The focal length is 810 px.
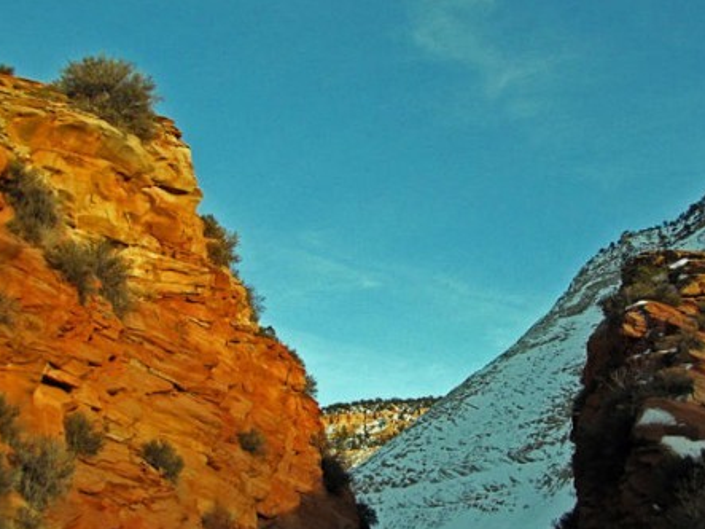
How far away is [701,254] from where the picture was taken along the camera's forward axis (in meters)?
29.5

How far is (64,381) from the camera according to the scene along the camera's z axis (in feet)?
52.2

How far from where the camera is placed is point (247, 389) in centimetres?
2374

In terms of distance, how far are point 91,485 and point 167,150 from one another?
1197 centimetres

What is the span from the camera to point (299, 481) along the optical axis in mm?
25355

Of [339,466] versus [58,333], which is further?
[339,466]

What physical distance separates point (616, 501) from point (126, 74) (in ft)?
59.4

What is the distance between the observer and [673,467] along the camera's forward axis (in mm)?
14701

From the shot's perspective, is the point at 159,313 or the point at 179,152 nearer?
the point at 159,313

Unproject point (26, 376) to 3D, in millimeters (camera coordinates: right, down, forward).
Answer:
(-5825, 2042, 14924)

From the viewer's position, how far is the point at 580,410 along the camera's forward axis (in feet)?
90.0

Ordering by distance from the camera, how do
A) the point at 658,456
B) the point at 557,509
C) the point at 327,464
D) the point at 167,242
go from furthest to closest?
1. the point at 557,509
2. the point at 327,464
3. the point at 167,242
4. the point at 658,456

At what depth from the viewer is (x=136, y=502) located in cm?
1610

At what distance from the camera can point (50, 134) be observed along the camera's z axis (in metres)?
20.3

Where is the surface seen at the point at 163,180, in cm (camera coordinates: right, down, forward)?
(-514, -224, 2293)

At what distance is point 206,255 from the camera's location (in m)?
24.7

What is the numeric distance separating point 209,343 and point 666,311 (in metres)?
13.2

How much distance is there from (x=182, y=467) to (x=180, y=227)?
7.24 metres

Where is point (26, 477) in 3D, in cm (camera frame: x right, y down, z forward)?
(-526, 346, 1334)

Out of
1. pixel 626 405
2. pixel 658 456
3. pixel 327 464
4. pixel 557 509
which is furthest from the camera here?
pixel 557 509

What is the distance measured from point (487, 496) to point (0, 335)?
67.8 meters

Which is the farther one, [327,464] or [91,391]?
[327,464]

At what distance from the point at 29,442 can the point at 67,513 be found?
4.57 feet
